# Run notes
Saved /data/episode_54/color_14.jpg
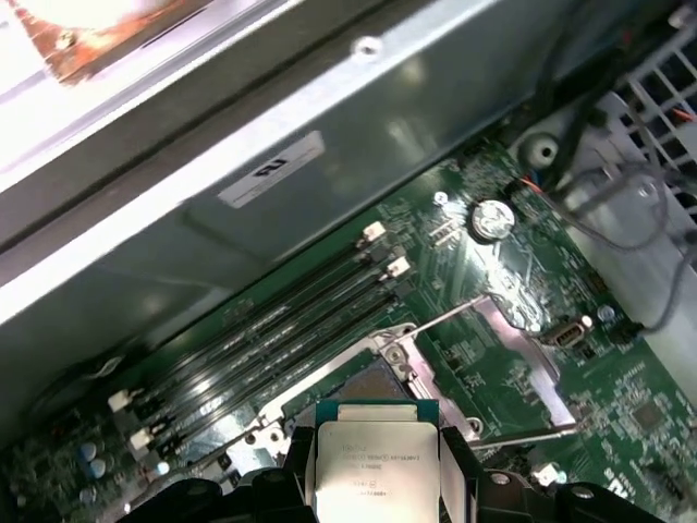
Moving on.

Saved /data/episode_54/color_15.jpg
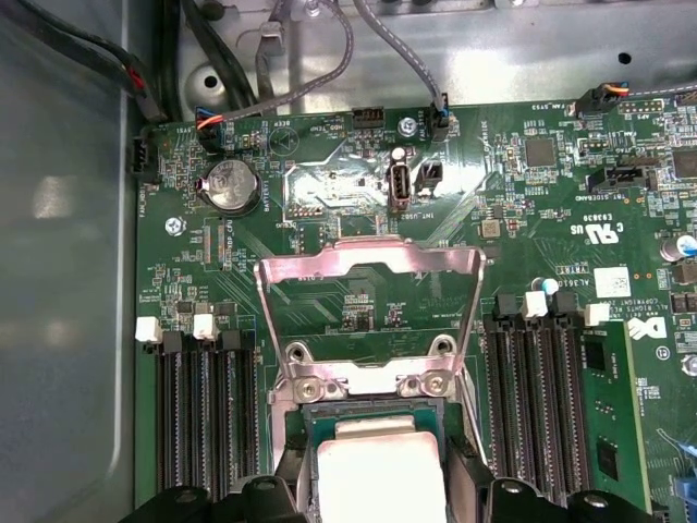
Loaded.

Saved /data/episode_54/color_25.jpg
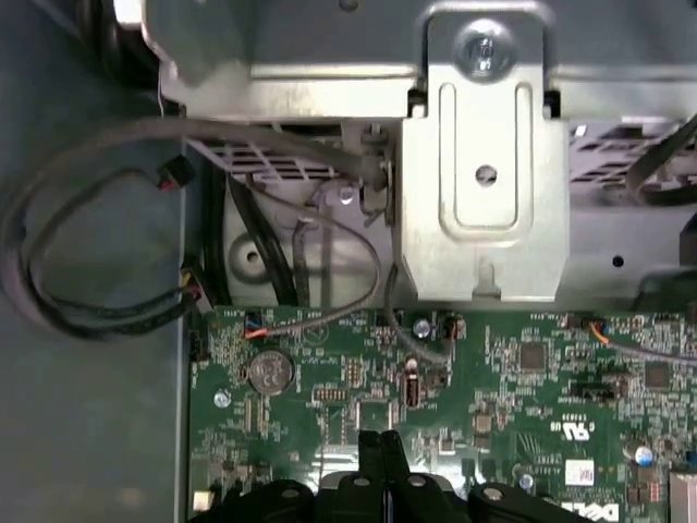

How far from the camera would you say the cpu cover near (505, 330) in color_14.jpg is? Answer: approx. 21.4 cm
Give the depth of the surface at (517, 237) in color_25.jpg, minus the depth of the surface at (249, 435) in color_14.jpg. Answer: -8.9 cm
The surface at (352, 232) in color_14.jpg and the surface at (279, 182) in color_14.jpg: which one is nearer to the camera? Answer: the surface at (279, 182) in color_14.jpg
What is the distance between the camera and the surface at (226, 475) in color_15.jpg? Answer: approx. 15.8 cm
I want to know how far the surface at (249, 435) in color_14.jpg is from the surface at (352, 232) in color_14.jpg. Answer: approx. 11.2 cm
